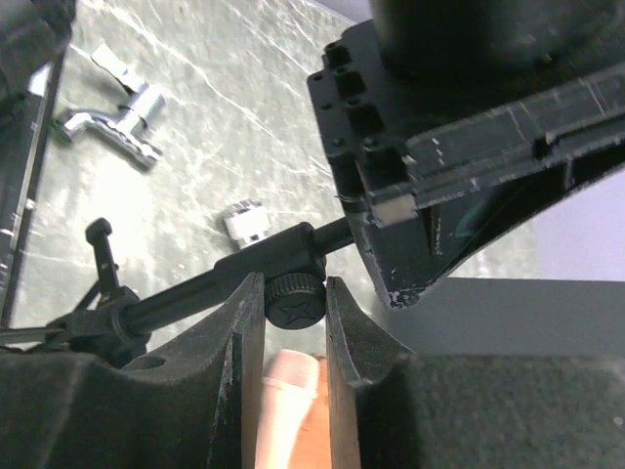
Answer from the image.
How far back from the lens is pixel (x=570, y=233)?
26.5 inches

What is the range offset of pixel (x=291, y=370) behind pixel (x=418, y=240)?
8.8 inches

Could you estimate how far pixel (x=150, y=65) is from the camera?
15.8 inches

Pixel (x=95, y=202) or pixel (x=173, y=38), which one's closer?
Pixel (x=95, y=202)

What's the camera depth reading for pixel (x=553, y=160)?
4.0 inches

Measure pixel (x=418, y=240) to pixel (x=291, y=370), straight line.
10.2 inches

